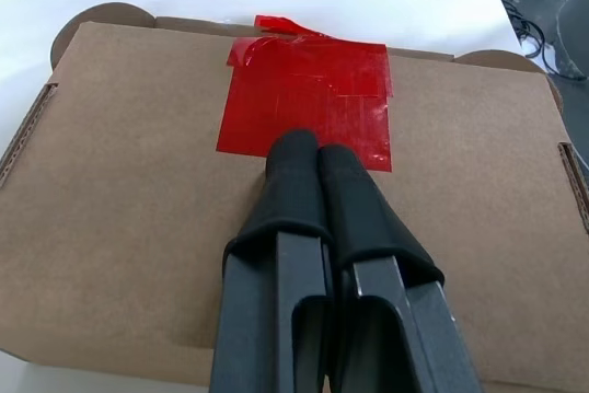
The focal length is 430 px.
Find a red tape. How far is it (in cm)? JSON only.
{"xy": [315, 82], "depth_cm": 12.9}
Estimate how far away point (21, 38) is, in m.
0.221
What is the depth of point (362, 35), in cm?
23.3
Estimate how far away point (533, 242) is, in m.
0.103
